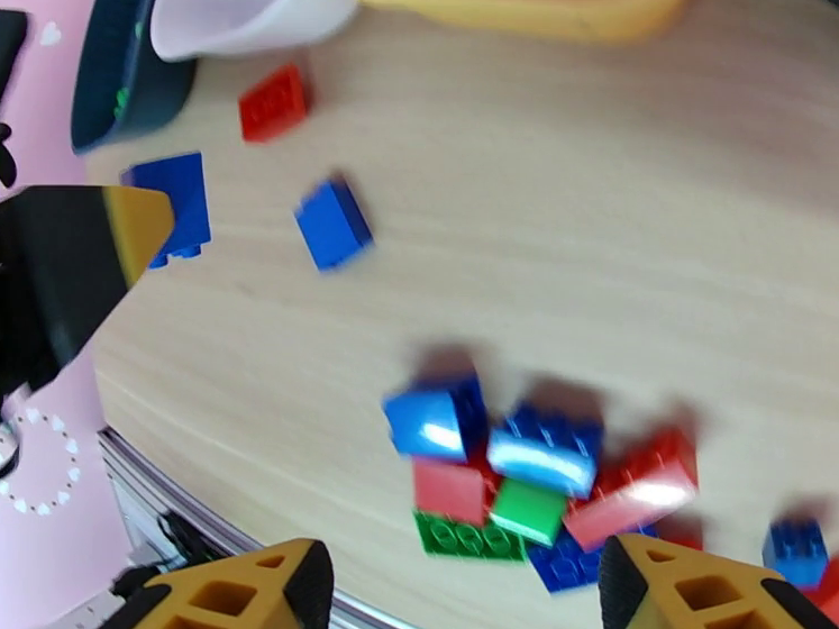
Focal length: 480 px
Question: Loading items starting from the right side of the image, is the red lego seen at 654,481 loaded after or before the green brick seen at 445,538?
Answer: before

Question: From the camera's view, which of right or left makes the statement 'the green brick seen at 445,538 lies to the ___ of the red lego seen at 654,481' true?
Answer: left

